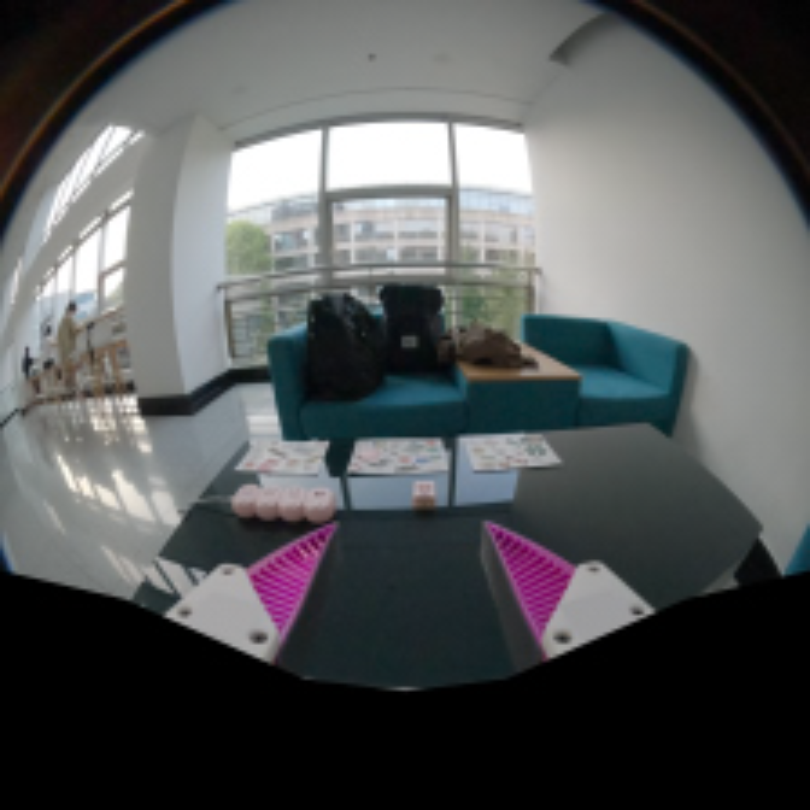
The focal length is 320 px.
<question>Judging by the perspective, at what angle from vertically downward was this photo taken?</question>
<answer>68°</answer>
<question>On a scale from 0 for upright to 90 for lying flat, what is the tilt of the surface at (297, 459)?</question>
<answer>90°</answer>
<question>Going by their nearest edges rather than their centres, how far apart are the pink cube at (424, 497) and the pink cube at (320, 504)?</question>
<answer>13.5 cm</answer>
